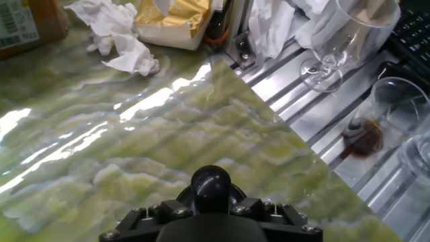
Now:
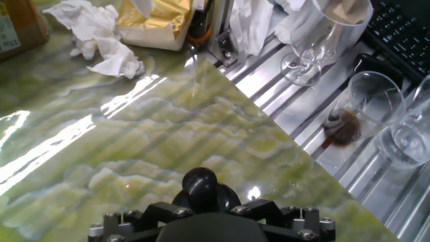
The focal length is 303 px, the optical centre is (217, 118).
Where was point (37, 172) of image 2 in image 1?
[43, 163]
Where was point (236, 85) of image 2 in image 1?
[252, 88]
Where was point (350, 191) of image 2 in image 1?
[369, 206]
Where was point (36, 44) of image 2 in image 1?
[54, 38]
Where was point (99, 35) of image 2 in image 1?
[116, 32]
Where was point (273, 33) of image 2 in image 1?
[293, 37]
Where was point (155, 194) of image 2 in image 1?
[161, 194]
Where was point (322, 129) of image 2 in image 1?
[341, 138]
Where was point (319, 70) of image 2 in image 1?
[340, 76]
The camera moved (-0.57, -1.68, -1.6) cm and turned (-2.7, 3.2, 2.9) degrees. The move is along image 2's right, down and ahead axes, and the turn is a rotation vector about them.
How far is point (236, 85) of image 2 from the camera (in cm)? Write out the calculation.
Match in image 1: (252, 88)
Lens distortion: small
Corrected for the turn = (252, 88) rotated by (2.7, -3.2, -2.9) degrees = (233, 72)
Shift in y = 72 - 85 = -13 px
Pixels from centre = 72 - 118 = -46 px
Depth = (focal length * move down - pixels from centre * move ahead) / shift = (303 * (-1.68) - (-46) * (-1.6)) / (-13) = (-509.04 - 73.6) / (-13) = -582.64 / (-13) = 44.8 cm
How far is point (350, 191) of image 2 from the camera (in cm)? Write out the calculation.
Match in image 1: (369, 206)
Lens distortion: small
Corrected for the turn = (369, 206) rotated by (2.7, -3.2, -2.9) degrees = (350, 182)
Shift in y = 182 - 191 = -9 px, too small to triangulate
Depth ≈ 40.5 cm
